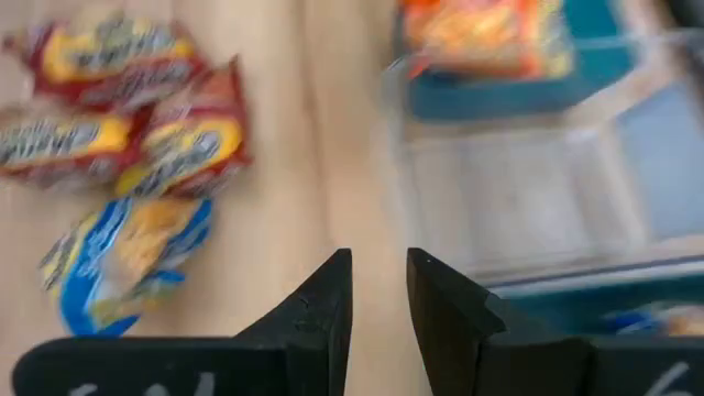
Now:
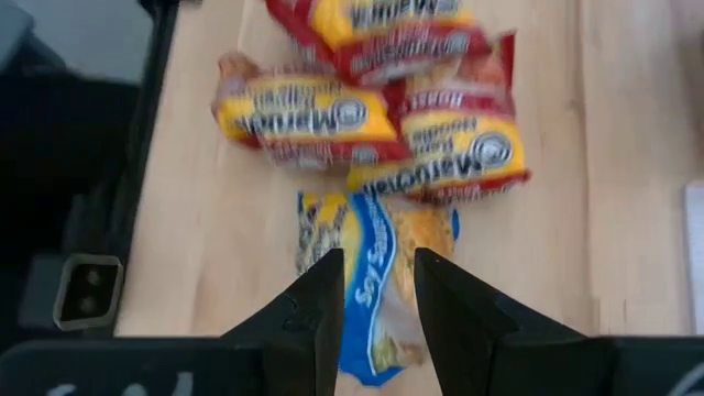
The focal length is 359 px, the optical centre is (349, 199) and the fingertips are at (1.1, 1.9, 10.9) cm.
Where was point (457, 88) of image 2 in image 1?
[187, 103]
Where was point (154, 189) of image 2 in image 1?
out of view
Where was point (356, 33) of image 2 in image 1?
[83, 73]
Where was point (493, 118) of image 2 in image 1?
[210, 120]
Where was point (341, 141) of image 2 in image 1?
[78, 157]
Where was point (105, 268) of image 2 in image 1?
out of view
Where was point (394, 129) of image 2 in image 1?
[126, 140]
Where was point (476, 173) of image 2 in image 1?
[199, 164]
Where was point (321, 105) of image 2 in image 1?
[62, 131]
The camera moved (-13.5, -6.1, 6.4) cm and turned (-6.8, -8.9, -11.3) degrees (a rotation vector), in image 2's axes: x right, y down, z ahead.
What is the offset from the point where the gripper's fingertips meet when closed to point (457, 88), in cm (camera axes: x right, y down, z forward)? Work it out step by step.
In image 1: (187, 103)
Lens distortion: small
Without the rotation = (187, 103) rotated by (6.8, 8.9, 11.3) degrees = (270, 37)
Disparity in x = 270 - 457 = -187 px
Pixels from centre = 270 - 349 = -79 px
Depth = (focal length * move right - pixels from centre * move ahead) / disparity = (359 * (-13.5) - (-79) * 6.4) / (-187) = (-4846.5 - (-505.6)) / (-187) = -4340.9 / (-187) = 23.2 cm
Right of the camera = (x - centre x) * depth / focal length = (457 - 349) * 23.2 / 359 = 7.0 cm
Down from the camera = (y - centre y) * depth / focal length = (88 - 199) * 23.2 / 359 = -7.2 cm
From the fingertips = (right, down, depth) - fingertips = (7.0, -7.2, 23.2) - (1.1, 1.9, 10.9) = (5.9, -9.1, 12.3) cm
Between the fingers? no
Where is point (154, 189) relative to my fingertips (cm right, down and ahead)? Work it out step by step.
In image 1: out of view, so can't triangulate
Depth by eye ≈ 27.6 cm
Right of the camera ≈ -15.2 cm
Down from the camera ≈ -0.8 cm
From the fingertips = (right, down, depth) - fingertips = (-15.2, -0.8, 27.6) - (1.1, 1.9, 10.9) = (-16.3, -2.7, 16.7) cm
Between the fingers? no
